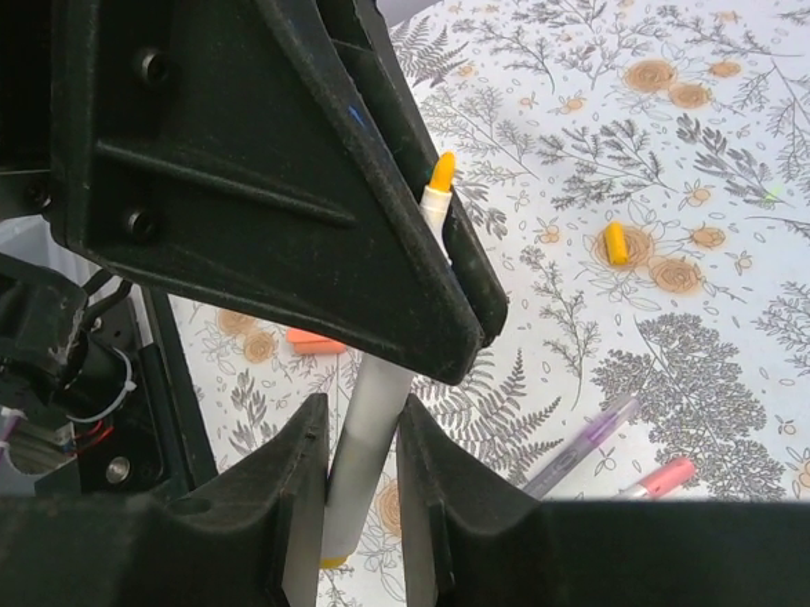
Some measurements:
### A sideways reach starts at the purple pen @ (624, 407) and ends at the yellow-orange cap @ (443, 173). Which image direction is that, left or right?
Left.

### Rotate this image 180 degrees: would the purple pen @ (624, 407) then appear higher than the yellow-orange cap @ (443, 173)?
Yes.

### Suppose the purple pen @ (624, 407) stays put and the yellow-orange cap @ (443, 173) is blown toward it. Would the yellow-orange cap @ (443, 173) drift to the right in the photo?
Yes.

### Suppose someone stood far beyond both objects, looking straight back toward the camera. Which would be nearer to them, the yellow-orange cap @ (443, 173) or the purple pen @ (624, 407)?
The purple pen.

